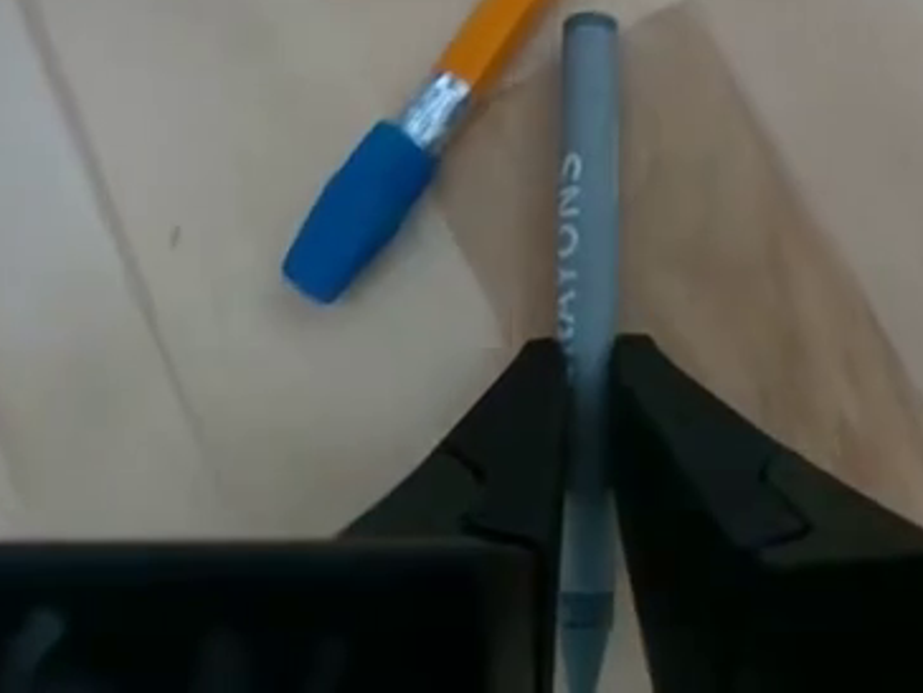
- If the robot exchanged the positions of the blue eraser cap at <374, 189> and the grey pen at <576, 638>, would the blue eraser cap at <374, 189> appear on the right or left of the grey pen at <576, 638>?
- right
- Which side of the blue eraser cap at <374, 189> needs a block so the grey pen at <576, 638> can't slide sideways into it, right or left, from the camera's view?
- right
- When handing tools across in bottom-to-top image order, which of the blue eraser cap at <374, 189> or the grey pen at <576, 638> passes over first?
- the grey pen
- Scanning this photo from top to bottom, which of the grey pen at <576, 638> or the blue eraser cap at <374, 189> do you reach last?
- the grey pen
